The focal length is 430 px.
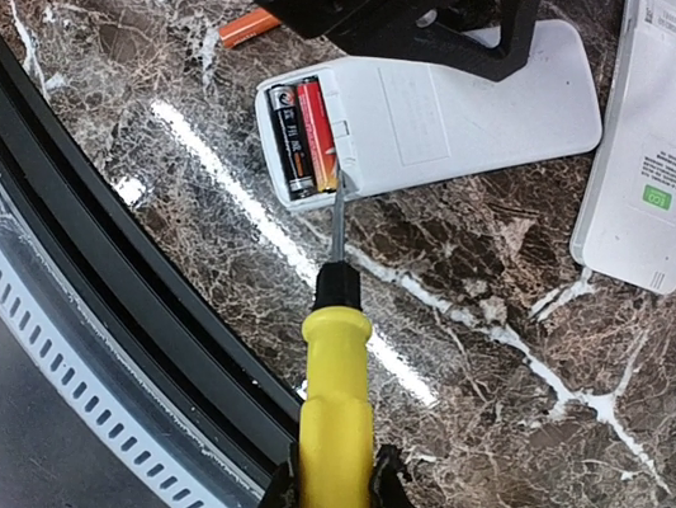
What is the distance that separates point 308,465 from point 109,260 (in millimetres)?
163

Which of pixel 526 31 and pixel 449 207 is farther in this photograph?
pixel 449 207

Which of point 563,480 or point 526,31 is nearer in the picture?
point 526,31

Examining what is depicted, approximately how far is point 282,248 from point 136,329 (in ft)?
0.304

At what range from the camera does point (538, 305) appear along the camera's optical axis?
0.575 feet

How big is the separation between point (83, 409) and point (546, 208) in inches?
10.66

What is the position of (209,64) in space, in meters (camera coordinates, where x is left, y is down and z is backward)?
(0.056, -0.083, -0.173)

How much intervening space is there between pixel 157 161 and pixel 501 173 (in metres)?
0.151

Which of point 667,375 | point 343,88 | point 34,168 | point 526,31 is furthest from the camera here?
point 34,168

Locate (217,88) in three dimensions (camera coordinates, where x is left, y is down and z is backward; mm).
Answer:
(52, -72, -175)

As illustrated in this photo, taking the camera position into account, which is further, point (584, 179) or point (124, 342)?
point (124, 342)

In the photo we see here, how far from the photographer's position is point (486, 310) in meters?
0.179

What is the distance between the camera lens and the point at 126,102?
0.181 meters

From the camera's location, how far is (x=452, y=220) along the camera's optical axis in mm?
173

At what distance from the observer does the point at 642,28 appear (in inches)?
5.14

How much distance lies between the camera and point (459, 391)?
188mm

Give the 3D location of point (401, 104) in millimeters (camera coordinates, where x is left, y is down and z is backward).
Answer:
(-23, -54, -150)

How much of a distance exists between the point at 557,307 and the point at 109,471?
274 mm

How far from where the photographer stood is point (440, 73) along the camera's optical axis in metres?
0.145

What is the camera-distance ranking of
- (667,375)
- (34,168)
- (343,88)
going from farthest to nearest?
1. (34,168)
2. (667,375)
3. (343,88)

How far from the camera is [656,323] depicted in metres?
0.169

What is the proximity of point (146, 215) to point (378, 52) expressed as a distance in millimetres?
140

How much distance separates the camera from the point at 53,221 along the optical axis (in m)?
0.201
